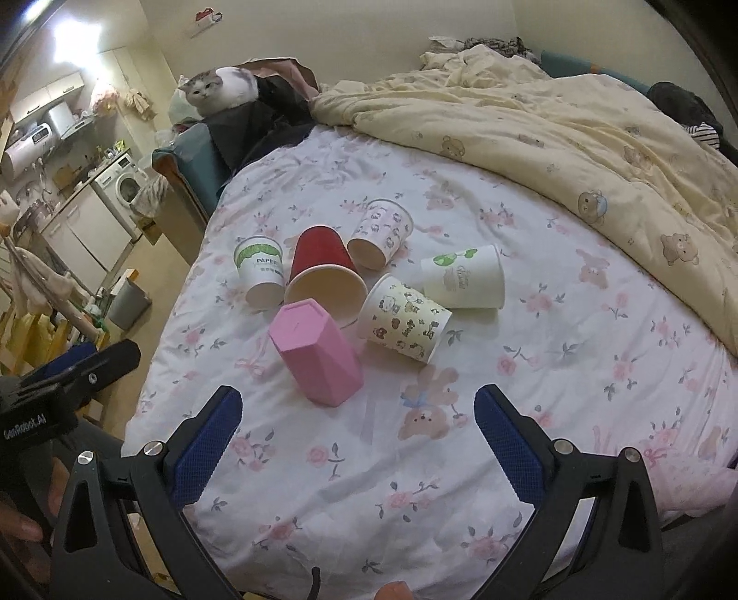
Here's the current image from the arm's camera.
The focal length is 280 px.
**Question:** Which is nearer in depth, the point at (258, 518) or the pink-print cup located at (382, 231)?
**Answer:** the point at (258, 518)

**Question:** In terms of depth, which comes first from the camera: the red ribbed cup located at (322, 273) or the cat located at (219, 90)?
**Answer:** the red ribbed cup

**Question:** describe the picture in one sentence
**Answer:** A gripper with blue-padded jaws faces a group of paper cups and a pink faceted object on a flowered bedsheet, with a grey and white cat and a kitchen area in the background.

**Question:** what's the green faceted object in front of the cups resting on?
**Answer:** The faceted object is pink, not green, and it's resting on the flowered bedsheet.

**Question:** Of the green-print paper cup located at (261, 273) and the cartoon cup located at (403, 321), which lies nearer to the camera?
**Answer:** the cartoon cup

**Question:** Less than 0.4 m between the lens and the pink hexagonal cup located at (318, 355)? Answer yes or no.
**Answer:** yes

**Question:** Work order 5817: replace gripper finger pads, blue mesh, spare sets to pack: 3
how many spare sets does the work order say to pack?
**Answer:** 3 sets

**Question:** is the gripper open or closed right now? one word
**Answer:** Open

